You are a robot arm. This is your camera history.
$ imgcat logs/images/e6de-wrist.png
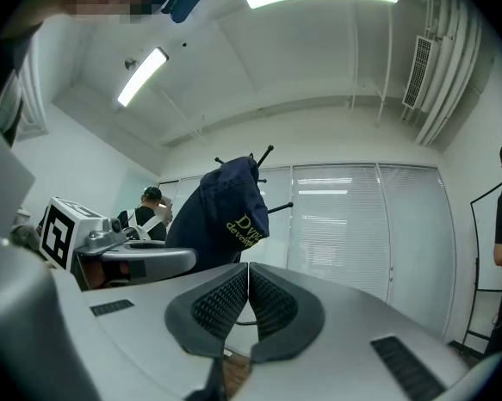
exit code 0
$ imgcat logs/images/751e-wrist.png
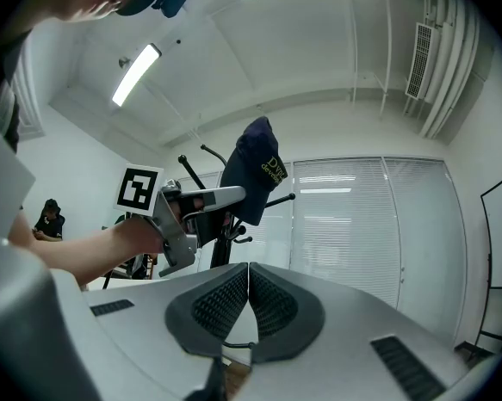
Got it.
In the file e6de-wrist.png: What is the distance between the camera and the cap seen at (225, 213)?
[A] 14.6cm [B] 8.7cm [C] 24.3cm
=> [A]
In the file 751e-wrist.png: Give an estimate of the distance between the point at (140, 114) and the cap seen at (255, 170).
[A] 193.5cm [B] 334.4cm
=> [B]
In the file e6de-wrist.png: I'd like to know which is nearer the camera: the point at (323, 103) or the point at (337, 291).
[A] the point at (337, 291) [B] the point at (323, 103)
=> [A]
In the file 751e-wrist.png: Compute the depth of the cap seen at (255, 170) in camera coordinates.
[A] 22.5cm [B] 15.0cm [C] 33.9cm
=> [A]
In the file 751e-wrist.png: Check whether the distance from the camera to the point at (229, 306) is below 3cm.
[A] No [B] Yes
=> [A]
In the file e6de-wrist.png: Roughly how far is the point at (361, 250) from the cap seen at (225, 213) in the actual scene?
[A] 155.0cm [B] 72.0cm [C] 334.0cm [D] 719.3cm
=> [A]
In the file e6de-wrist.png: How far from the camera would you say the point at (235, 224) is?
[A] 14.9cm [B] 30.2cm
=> [A]
